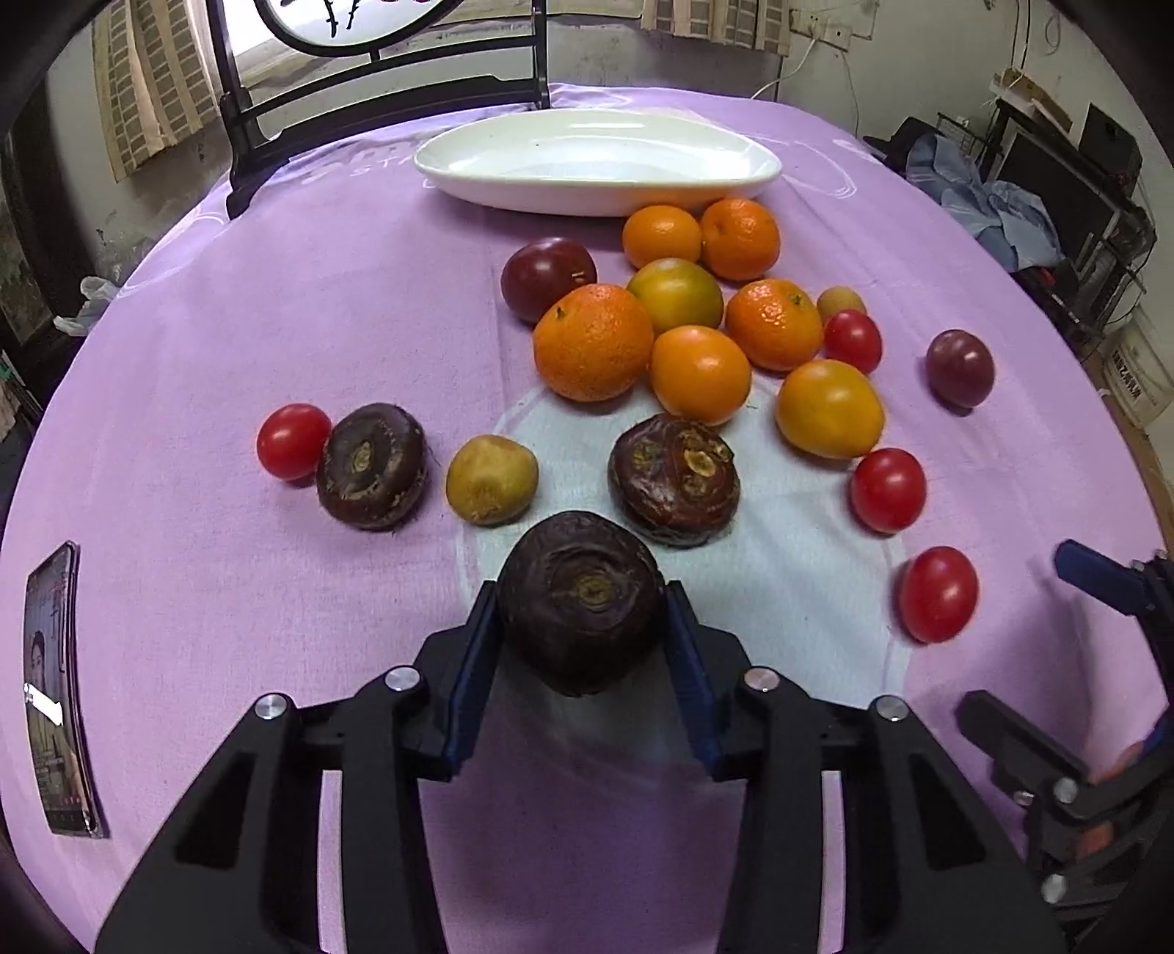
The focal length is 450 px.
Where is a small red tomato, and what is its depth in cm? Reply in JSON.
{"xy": [291, 439], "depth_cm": 13.3}
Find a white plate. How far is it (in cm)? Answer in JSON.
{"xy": [596, 164], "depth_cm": 28.4}
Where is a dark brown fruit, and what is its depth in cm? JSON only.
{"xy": [580, 584], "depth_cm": 10.5}
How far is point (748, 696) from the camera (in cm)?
7.2
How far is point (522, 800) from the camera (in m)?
0.10
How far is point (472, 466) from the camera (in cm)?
12.7
